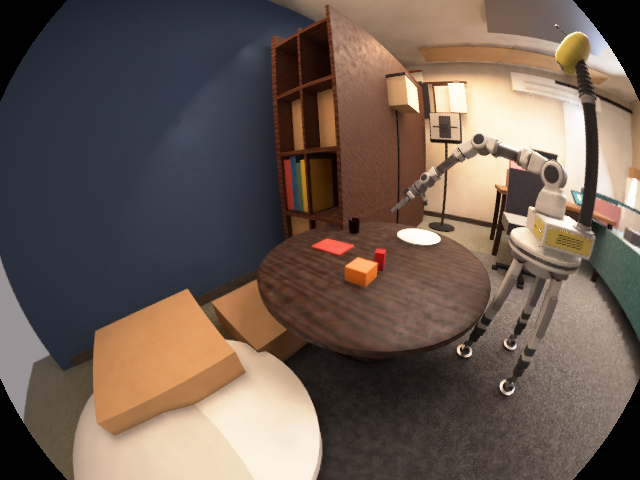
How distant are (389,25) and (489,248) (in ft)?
9.469

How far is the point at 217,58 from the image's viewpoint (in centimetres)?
97.4

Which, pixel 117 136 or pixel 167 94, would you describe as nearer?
pixel 117 136

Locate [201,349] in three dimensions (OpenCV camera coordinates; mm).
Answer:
(-441, 408, 622)

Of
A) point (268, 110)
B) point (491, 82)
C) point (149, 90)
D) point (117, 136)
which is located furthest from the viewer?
point (491, 82)

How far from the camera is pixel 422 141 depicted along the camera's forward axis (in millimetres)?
2388

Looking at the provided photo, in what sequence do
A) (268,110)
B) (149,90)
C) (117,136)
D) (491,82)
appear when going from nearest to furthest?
(117,136) < (149,90) < (268,110) < (491,82)

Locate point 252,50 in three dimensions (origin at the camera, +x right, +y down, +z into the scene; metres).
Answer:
(-0.541, -1.520, 1.135)

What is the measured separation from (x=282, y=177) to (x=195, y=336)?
1234 millimetres

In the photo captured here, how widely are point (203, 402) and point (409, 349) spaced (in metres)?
0.733

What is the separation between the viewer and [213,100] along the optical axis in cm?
108.8

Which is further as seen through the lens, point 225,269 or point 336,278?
point 225,269

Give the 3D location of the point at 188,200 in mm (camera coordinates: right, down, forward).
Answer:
(-853, -256, 1163)

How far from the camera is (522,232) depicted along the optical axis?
1.699ft

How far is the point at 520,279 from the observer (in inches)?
45.94

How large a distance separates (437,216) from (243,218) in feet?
9.857

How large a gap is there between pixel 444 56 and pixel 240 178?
10.726ft

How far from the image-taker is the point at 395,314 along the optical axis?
1.888ft

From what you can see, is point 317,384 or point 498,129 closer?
point 317,384

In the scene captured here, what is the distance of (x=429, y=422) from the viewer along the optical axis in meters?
0.526

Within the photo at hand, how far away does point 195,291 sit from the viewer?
4.285 feet

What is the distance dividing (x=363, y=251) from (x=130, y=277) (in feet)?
4.628

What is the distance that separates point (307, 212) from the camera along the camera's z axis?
155.0 cm
